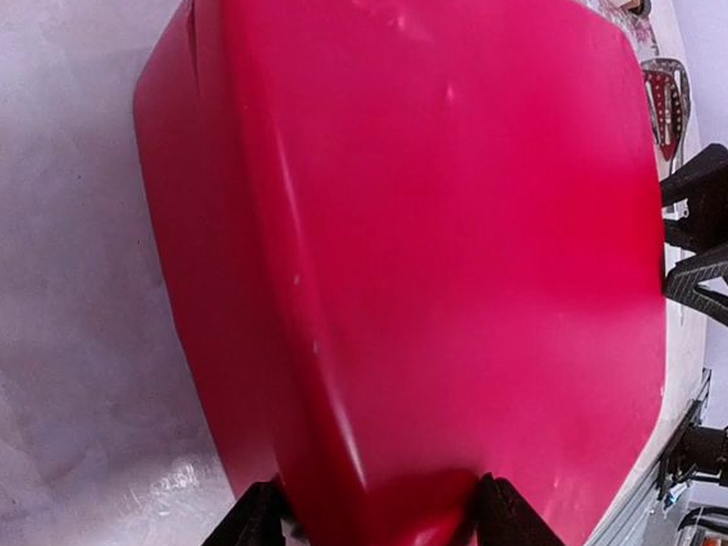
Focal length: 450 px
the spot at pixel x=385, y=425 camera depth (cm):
7
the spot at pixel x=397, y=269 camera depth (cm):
7
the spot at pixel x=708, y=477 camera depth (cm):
43
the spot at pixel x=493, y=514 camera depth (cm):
8
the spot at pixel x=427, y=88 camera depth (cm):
8
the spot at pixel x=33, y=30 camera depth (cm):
8
